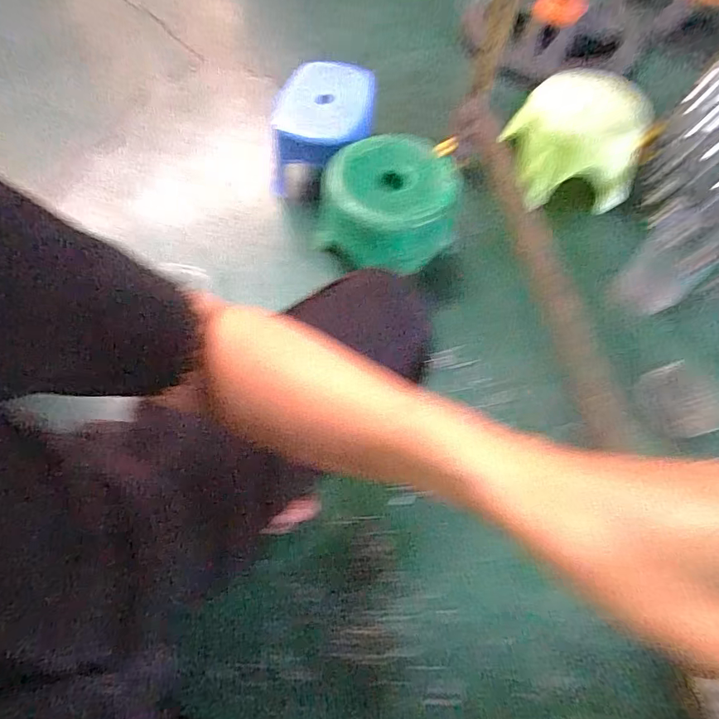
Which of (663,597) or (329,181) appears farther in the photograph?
(329,181)

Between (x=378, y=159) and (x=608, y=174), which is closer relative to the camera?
(x=378, y=159)

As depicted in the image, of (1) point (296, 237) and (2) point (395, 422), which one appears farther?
(1) point (296, 237)

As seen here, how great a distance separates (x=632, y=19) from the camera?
4.422 ft

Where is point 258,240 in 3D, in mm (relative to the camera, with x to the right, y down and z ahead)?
(-197, -233, 905)

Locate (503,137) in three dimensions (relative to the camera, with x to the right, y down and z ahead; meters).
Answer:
(0.315, -0.486, 1.016)

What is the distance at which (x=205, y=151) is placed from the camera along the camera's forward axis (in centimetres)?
101.2

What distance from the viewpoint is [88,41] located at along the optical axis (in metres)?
1.384

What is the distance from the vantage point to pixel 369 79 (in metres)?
0.890

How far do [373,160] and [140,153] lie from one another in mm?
565

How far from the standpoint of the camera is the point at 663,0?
133.9 cm

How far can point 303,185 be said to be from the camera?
89.7 centimetres

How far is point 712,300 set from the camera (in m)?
0.793

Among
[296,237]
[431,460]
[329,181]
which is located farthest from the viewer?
[296,237]

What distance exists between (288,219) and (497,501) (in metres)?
0.827

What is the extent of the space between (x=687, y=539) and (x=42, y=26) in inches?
78.35

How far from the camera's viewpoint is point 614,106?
915 mm

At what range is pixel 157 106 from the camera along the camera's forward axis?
1090 mm

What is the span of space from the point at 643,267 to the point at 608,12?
1.019 metres

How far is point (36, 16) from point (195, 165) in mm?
991

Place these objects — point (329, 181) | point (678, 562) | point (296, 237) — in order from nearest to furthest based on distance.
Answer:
point (678, 562) → point (329, 181) → point (296, 237)

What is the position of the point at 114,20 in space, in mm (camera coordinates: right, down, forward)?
(-720, -998, 1361)

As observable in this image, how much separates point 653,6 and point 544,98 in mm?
781
